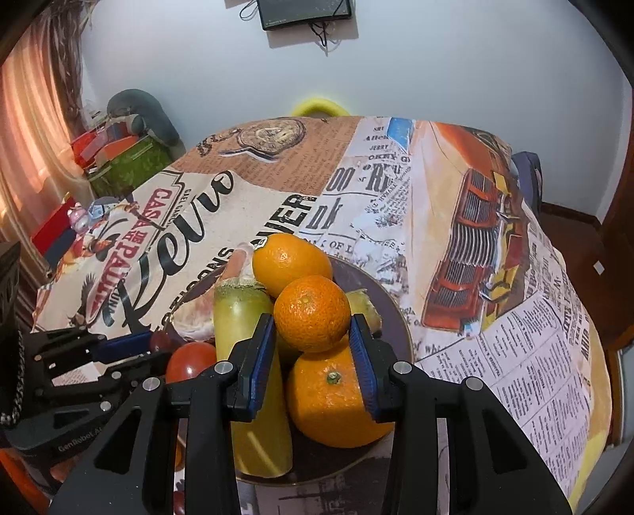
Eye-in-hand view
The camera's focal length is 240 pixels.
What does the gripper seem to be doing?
It seems to be reaching to pick up a piece of produce from the plate.
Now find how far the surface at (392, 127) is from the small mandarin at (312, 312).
They're about 41.0cm apart.
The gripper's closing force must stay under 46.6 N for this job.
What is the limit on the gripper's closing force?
The closing force must stay under 46.6 N.
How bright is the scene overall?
Well lit
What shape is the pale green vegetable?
It is long and roughly cylindrical.
